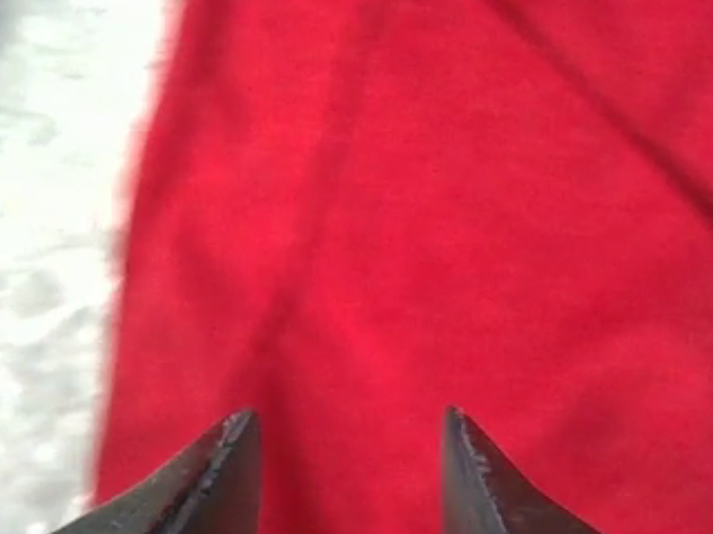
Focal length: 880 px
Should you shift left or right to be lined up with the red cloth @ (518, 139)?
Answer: right
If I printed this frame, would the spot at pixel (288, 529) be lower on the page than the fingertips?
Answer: yes
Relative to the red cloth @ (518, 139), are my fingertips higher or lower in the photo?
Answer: lower
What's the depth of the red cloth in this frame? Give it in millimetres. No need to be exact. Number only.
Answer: 239
